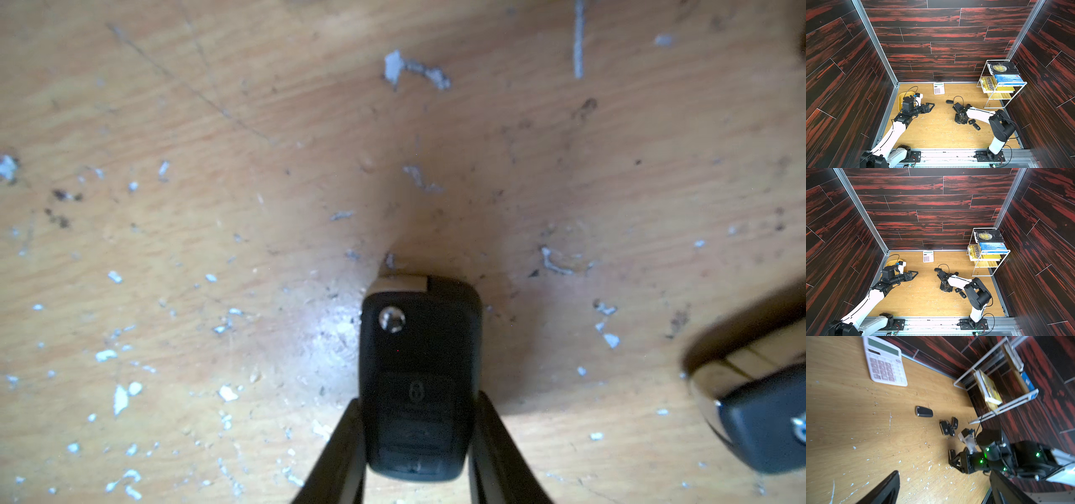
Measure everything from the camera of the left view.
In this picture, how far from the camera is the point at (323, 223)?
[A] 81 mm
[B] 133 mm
[A]

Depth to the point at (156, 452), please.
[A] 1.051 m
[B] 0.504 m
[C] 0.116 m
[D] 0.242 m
[C]

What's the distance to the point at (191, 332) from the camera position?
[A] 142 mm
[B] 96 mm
[B]

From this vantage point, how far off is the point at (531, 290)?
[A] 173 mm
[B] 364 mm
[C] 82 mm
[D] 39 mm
[C]

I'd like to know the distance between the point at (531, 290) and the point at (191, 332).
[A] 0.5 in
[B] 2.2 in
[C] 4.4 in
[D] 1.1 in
[C]

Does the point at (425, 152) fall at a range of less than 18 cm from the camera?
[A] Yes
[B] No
[A]

